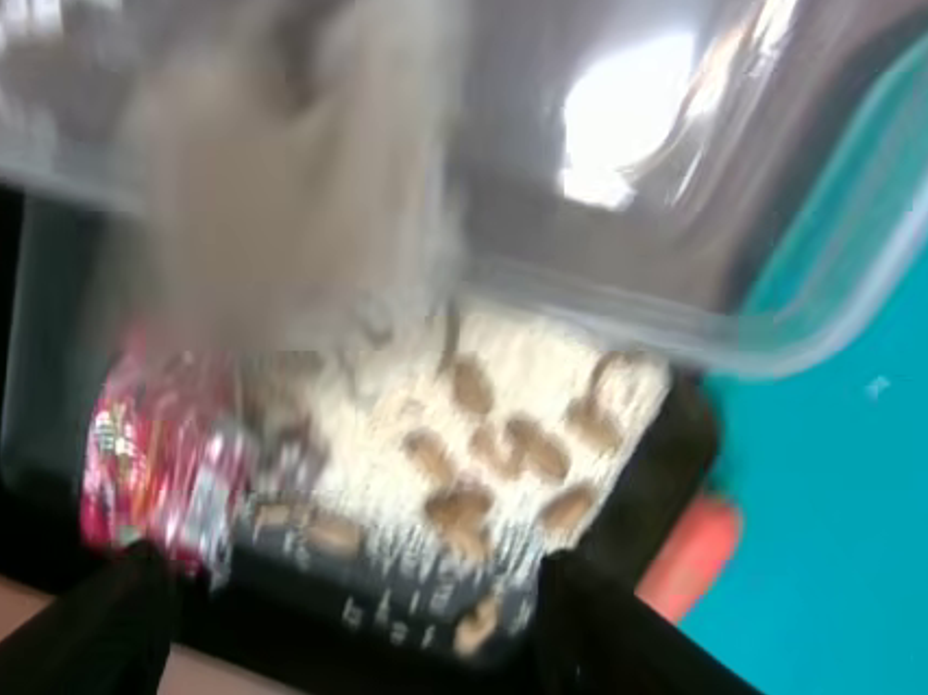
The red wrapper: nearer than 40 cm to the end effector's fingertips?
Yes.
My fingers vs the black tray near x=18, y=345: how far apart, left to right in centimetres?
Left: 14.4 cm.
Please report the distance between the lens and the black tray. (Unit: centimetres)
29.9 cm.
